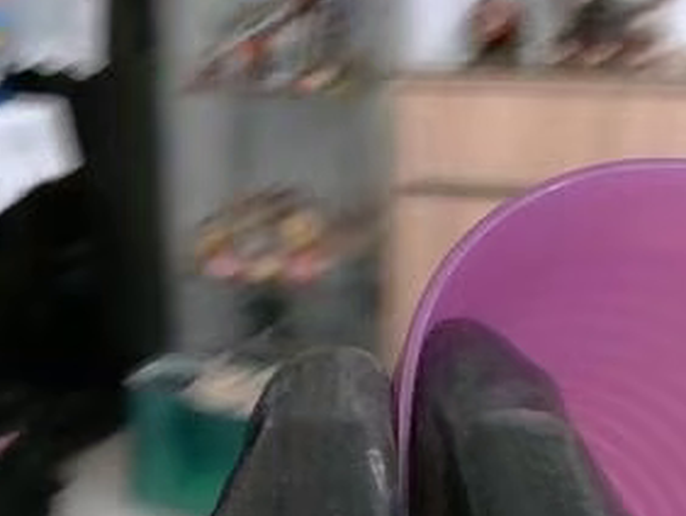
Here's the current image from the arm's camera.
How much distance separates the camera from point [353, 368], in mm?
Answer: 82 mm
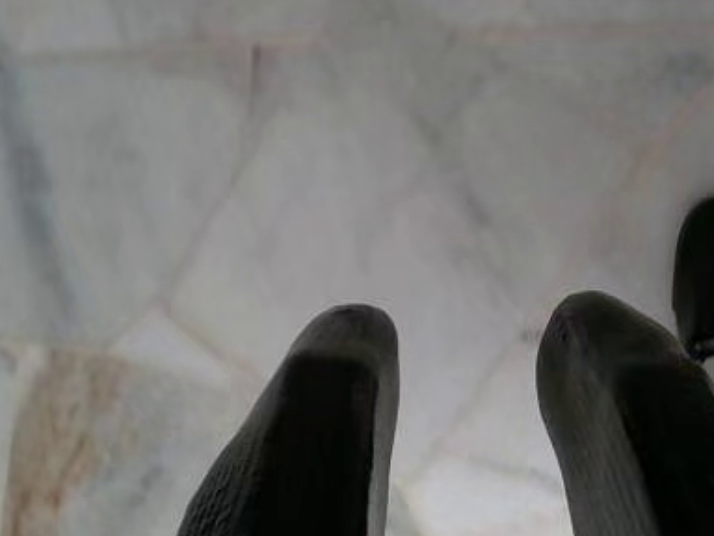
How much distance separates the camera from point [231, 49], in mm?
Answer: 761 mm
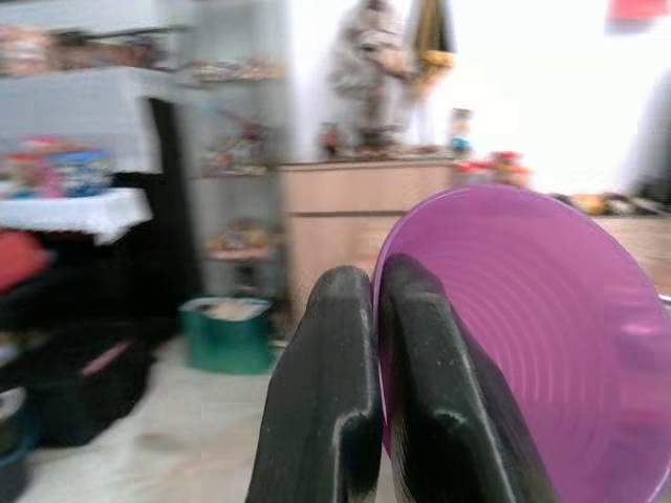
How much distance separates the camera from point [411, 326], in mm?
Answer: 68 mm
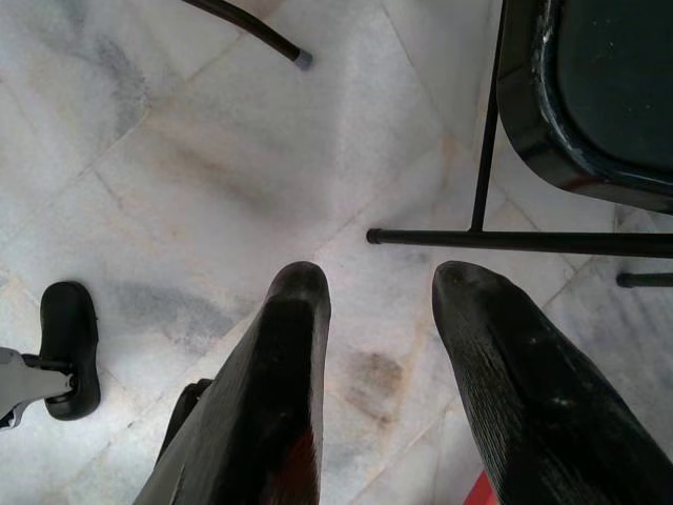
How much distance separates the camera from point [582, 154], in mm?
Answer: 249 mm
